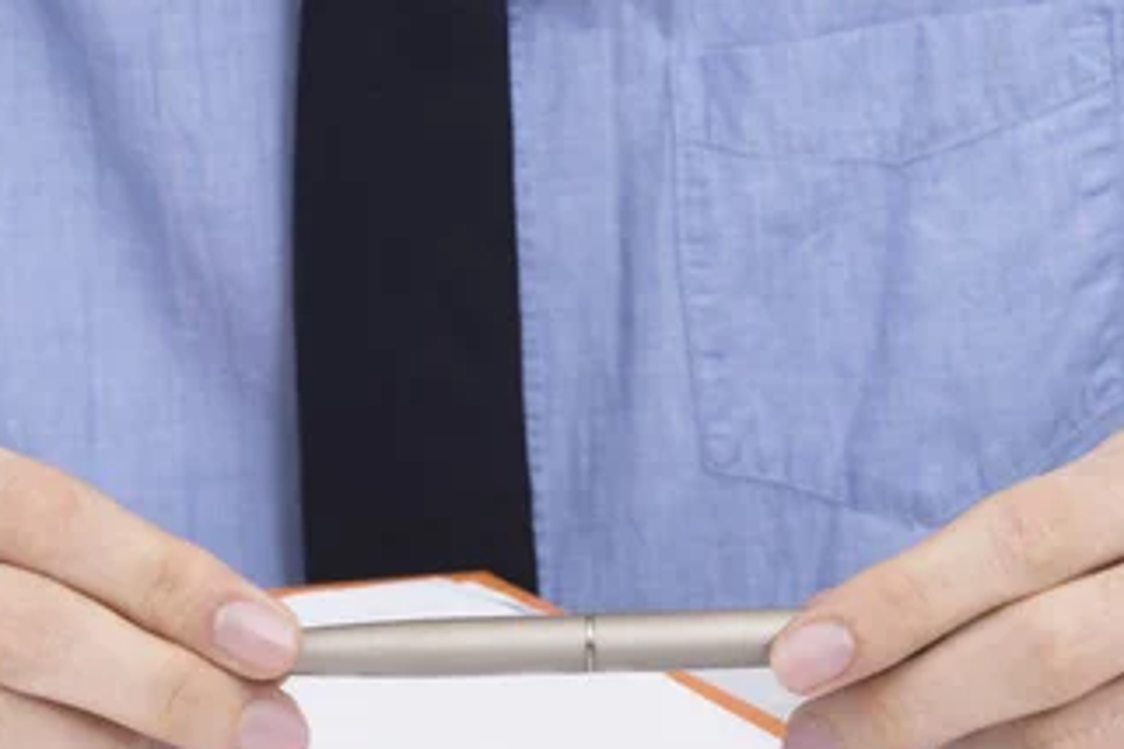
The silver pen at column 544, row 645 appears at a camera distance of 71.4 cm.
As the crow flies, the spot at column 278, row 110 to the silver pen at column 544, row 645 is 40.8 cm.
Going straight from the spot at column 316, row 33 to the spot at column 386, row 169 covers 4.2 cm.
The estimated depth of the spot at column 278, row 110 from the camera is 108.6 cm.
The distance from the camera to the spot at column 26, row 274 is 108.8 cm.
